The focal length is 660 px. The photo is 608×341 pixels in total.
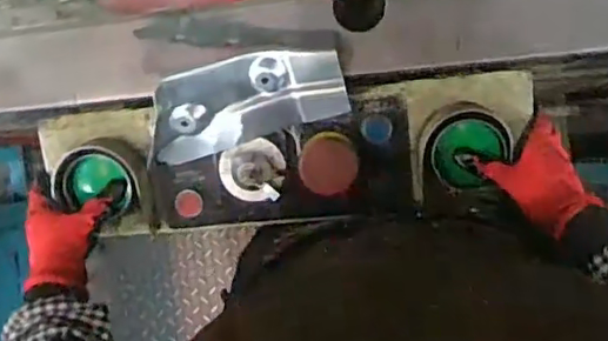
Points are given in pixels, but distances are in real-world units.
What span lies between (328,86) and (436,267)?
21.3 cm

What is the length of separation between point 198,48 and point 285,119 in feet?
0.36

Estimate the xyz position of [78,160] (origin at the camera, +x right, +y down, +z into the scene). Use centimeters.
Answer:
(-22.9, -1.0, 67.0)

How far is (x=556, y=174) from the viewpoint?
585 mm

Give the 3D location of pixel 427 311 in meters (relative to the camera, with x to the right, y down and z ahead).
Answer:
(0.125, 0.142, 0.672)

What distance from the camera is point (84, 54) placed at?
0.73 meters

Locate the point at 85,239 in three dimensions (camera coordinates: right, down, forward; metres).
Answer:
(-0.210, 0.066, 0.632)

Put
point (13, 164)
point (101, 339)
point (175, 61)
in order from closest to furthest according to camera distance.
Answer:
point (101, 339) < point (175, 61) < point (13, 164)

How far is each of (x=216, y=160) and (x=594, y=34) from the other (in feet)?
2.15

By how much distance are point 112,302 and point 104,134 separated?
785 millimetres

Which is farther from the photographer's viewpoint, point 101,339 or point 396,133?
point 396,133

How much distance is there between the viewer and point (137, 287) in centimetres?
139.5

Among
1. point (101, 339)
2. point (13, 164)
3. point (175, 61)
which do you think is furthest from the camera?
point (13, 164)

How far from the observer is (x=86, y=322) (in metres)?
0.57

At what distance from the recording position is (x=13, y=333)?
0.54 m

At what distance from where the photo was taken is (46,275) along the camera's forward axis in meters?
0.61

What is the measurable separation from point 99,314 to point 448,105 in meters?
0.38

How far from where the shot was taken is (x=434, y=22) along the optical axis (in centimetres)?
63.1

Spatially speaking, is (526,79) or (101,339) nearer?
(101,339)

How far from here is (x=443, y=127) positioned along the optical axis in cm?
63.0

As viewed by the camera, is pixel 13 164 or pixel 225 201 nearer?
pixel 225 201

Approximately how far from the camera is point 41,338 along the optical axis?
53.5 centimetres

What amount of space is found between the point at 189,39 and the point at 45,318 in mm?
282
